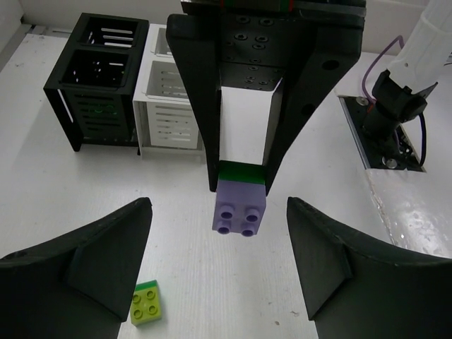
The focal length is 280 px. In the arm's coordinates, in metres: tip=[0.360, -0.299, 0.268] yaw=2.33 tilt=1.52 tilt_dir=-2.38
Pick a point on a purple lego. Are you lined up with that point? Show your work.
Purple lego: at (241, 204)
Spot straight below the gripper: (200, 301)
Gap right in the image ~ 0.016 m
Gap up in the image ~ 0.010 m
Image right, in the arm's axes = (cos(yaw), sin(yaw)) = (cos(2.33), sin(2.33)) = (-0.688, 0.725)
Image up, in the arm's axes = (-sin(yaw), cos(yaw)) = (-0.725, -0.688)
Move = gap right * image right + gap up * image up = 0.016 * (-0.688, 0.725) + 0.010 * (-0.725, -0.688) = (-0.018, 0.005) m
Goal = tip + move = (0.360, -0.299) + (-0.018, 0.005) = (0.342, -0.294) m
Length of the move = sqrt((-0.018)**2 + 0.005**2) = 0.019 m
Lined up (within 0.02 m)? 0.019 < 0.02, so yes
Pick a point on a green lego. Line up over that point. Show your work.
Green lego: at (145, 308)
Spot straight below the gripper: (200, 301)
Gap right in the image ~ -0.062 m
Gap up in the image ~ -0.017 m
Image right, in the arm's axes = (cos(yaw), sin(yaw)) = (cos(2.33), sin(2.33)) = (-0.688, 0.725)
Image up, in the arm's axes = (-sin(yaw), cos(yaw)) = (-0.725, -0.688)
Move = gap right * image right + gap up * image up = -0.062 * (-0.688, 0.725) + (-0.017) * (-0.725, -0.688) = (0.055, -0.033) m
Goal = tip + move = (0.360, -0.299) + (0.055, -0.033) = (0.415, -0.332) m
Length of the move = sqrt(0.055**2 + (-0.033)**2) = 0.064 m
Already lined up (within 0.02 m)? 0.064 >= 0.02, so no
